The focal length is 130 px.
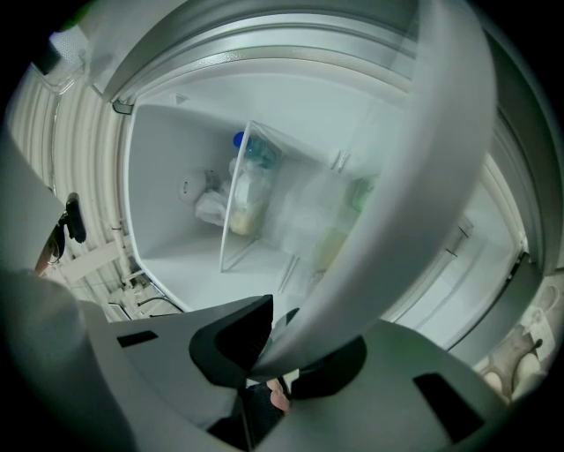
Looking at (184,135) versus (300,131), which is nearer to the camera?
(300,131)

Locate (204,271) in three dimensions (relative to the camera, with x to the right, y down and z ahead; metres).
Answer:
(-0.231, 0.133, 0.363)

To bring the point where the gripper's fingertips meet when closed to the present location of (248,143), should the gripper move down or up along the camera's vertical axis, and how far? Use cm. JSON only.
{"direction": "up", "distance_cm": 25.4}

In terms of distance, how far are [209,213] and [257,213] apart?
172mm

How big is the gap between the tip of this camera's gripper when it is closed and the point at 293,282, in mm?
374

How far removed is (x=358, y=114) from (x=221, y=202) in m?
0.419

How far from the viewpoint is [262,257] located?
0.515 m

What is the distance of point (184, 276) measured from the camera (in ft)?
1.046

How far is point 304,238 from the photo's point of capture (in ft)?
1.853

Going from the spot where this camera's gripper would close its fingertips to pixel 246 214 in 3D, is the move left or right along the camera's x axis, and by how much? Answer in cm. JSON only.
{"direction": "left", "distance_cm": 10.5}

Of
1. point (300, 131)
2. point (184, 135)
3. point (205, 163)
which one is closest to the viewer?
point (300, 131)

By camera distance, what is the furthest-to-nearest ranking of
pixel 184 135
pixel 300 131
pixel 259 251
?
1. pixel 259 251
2. pixel 184 135
3. pixel 300 131

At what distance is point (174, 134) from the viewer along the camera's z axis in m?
0.246

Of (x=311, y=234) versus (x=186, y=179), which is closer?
(x=186, y=179)

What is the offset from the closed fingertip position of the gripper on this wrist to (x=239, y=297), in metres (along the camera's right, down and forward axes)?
(-0.107, 0.136, 0.226)

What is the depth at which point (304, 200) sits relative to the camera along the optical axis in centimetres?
51.7

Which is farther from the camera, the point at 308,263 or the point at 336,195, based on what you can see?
the point at 308,263

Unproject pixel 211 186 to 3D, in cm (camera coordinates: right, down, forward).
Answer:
(-25.7, -15.1, 44.7)

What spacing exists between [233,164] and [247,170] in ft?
0.134

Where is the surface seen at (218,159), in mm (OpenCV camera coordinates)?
(-232, -252, 434)

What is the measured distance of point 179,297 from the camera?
262 millimetres

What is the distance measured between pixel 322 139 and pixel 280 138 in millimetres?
124

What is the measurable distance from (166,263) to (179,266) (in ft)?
0.136

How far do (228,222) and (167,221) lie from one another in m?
0.227

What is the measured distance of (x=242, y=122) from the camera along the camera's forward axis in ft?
0.790

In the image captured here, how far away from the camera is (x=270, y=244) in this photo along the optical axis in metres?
0.617

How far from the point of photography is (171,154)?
0.270m
